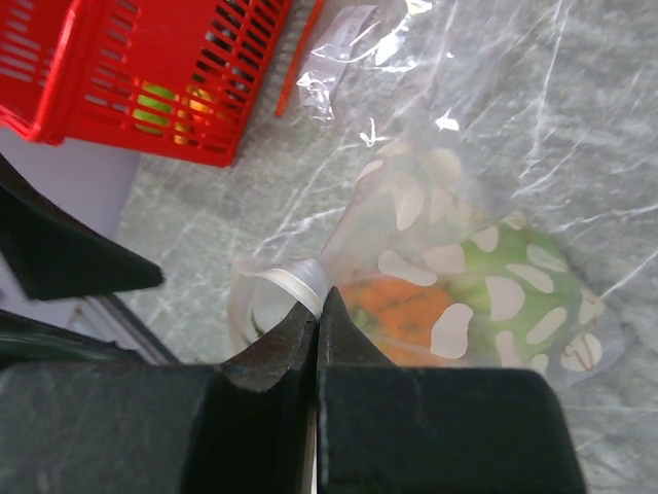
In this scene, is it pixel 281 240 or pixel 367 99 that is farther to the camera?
pixel 281 240

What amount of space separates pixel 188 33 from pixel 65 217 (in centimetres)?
30.2

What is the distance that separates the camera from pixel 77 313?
2.465 ft

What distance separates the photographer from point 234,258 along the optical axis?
0.540m

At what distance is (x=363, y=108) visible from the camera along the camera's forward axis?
1.489ft

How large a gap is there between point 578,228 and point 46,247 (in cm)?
37.0

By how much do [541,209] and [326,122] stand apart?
0.845 ft

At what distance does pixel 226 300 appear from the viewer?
0.541 metres

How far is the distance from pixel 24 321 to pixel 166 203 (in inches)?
20.26

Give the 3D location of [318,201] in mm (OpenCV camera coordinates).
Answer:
(-22, -51, 475)

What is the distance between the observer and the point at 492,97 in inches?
14.83

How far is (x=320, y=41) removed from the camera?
19.37 inches

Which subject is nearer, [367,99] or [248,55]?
[367,99]

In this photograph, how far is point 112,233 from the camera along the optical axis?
74.8 centimetres

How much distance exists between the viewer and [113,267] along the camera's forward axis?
0.228m

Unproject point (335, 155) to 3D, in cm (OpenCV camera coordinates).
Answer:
(-0.1, -10.3, 46.8)

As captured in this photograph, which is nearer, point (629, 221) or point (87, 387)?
point (87, 387)
